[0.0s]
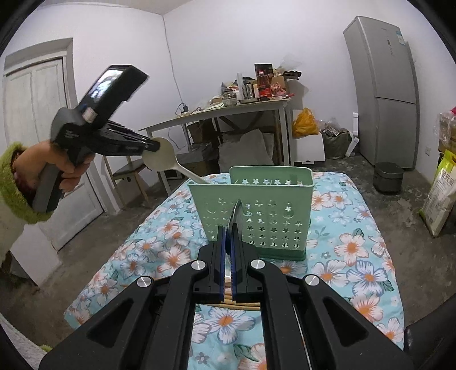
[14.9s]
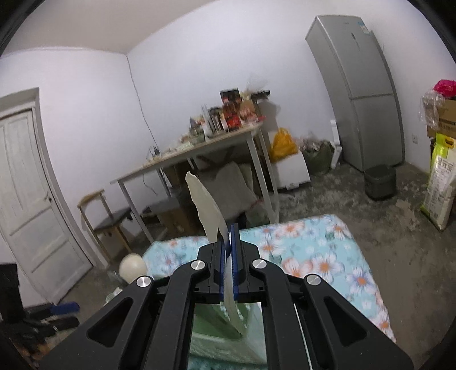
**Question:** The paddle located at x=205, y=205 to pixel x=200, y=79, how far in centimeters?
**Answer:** Roughly 236 cm in a straight line.

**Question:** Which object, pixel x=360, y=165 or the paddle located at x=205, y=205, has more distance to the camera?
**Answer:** That's pixel x=360, y=165.

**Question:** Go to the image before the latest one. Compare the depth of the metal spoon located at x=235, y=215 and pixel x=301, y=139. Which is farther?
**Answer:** The more distant is pixel x=301, y=139.

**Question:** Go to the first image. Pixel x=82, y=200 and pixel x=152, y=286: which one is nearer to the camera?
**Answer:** Pretty sure it's pixel x=152, y=286.

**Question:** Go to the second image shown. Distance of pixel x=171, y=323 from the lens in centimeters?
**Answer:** Close to 4 cm.

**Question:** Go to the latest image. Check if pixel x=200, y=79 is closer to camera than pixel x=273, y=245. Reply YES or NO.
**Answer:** NO

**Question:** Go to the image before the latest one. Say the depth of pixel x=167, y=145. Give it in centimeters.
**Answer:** Its depth is about 29 cm.

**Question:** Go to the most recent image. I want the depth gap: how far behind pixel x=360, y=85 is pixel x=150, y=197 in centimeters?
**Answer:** Close to 116 cm.

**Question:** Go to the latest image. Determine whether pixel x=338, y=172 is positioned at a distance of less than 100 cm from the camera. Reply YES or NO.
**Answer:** NO

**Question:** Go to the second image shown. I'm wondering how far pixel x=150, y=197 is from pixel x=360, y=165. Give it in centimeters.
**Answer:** That's roughly 253 cm.

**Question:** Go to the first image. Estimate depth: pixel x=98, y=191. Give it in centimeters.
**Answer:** It's roughly 156 cm from the lens.

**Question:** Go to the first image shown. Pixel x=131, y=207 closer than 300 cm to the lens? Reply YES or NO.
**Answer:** YES

